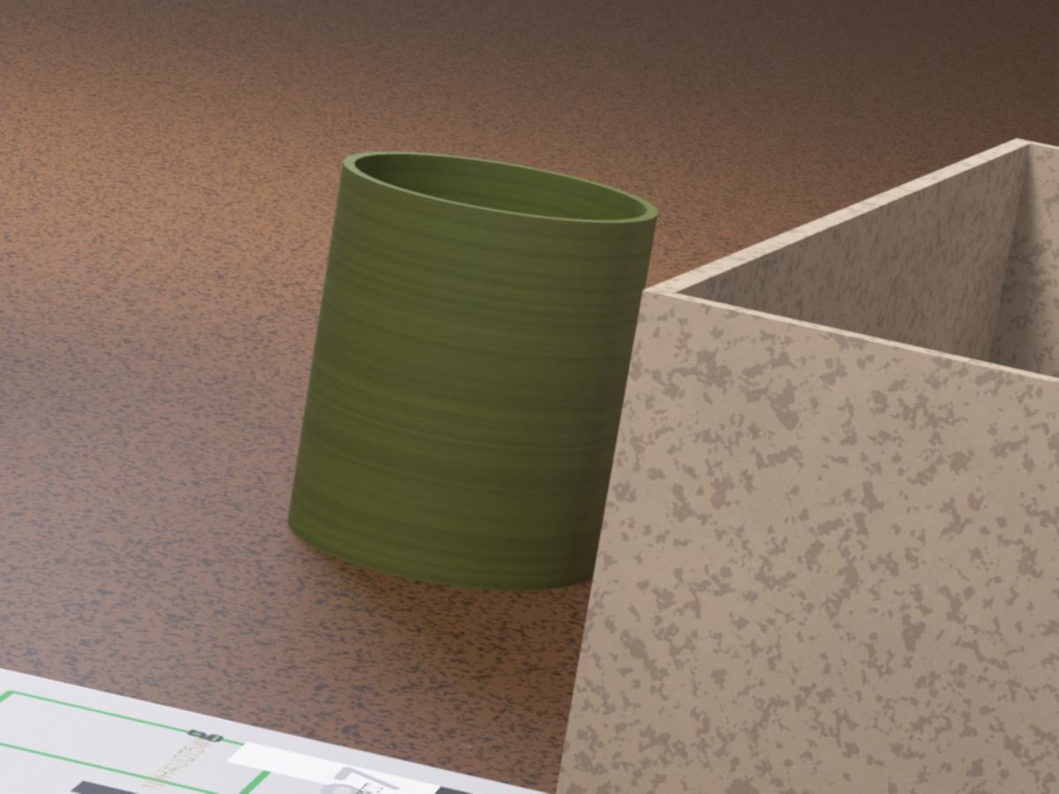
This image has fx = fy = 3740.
camera to the spot at 1045,555 distance pls 0.752 metres
camera to the mug located at 469,370 distance pls 0.970 metres
camera to the spot at 123,418 distance pls 1.106 metres
camera to the spot at 905,464 distance pls 0.759 metres
